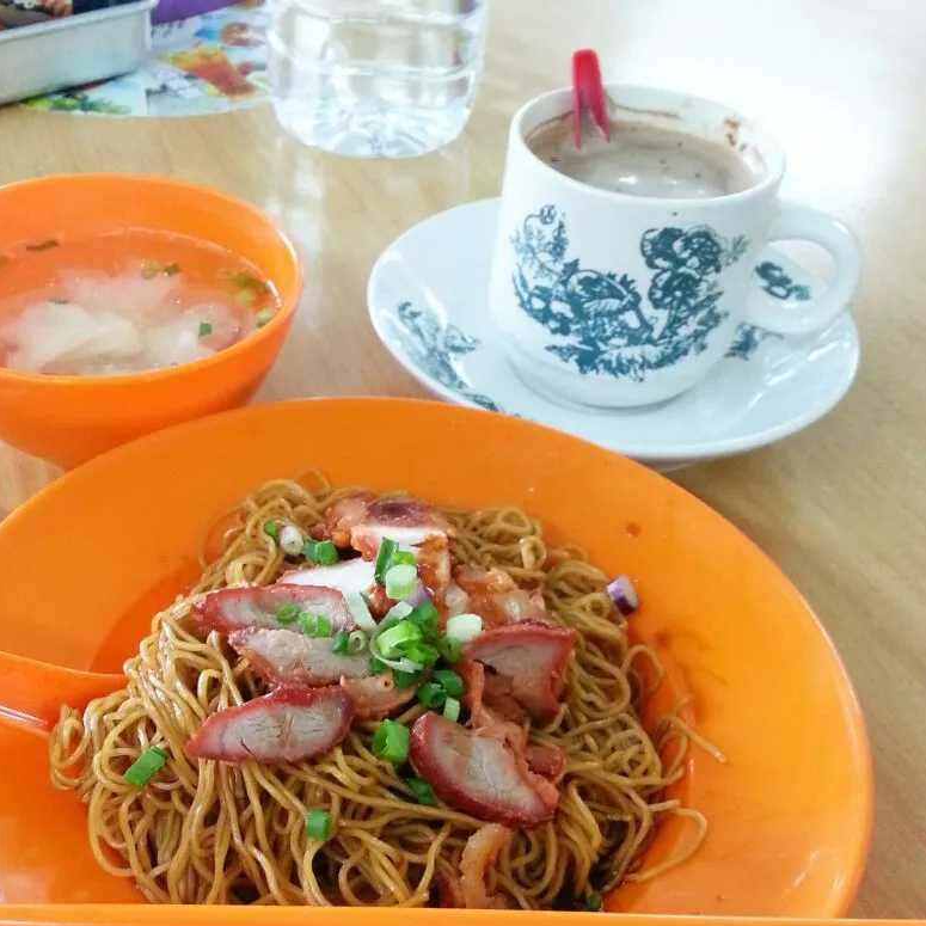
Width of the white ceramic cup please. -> Around 8.7 cm
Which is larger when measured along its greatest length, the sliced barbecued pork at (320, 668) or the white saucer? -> The white saucer
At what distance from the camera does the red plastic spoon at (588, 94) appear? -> Around 42.7 cm
